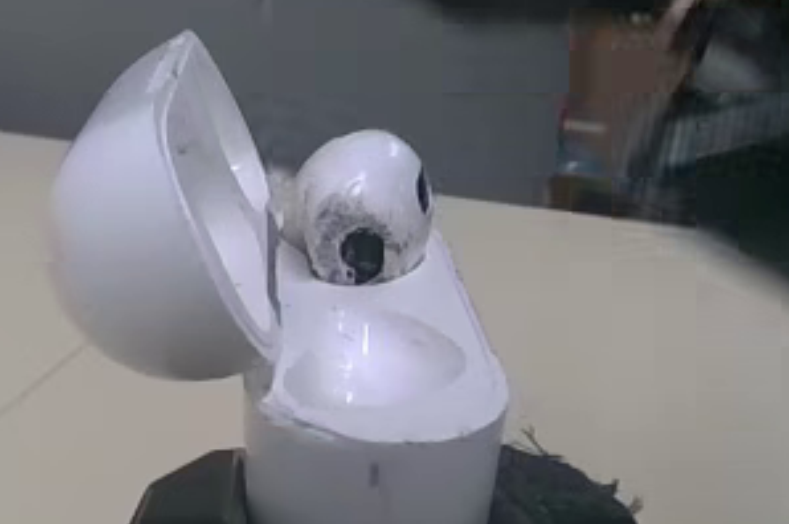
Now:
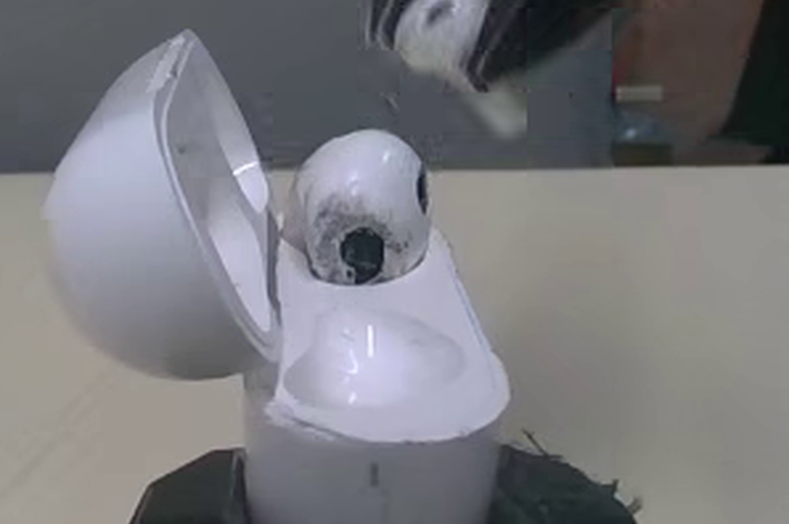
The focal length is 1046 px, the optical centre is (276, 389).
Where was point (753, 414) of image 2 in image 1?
[665, 454]
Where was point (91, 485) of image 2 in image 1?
[46, 449]
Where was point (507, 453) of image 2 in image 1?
on the gripper
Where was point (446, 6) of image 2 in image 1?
moved
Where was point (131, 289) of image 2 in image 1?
moved
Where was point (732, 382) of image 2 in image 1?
[649, 423]
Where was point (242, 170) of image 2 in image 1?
on the gripper
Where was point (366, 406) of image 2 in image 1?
moved
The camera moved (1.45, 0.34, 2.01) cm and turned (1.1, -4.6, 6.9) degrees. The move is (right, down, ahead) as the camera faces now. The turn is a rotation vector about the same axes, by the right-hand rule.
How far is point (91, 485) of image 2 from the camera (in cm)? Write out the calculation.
In image 1: (46, 449)
Lens distortion: small
Without the rotation = (46, 449) rotated by (-1.1, 4.6, -6.9) degrees = (142, 490)
Parallax in x = 142 - 91 = 51 px
Pixels from centre = 142 - 276 = -134 px
Depth = (focal length · move right - pixels from centre · move ahead) / parallax = (1046 · 1.45 - (-134) · 2.01) / 51 = (1516.7 - (-269.34)) / 51 = 1786.04 / 51 = 35.0 cm
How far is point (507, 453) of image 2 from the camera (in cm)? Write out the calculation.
In image 1: it moves with the camera, so can't triangulate
Depth by eye ≈ 8.6 cm
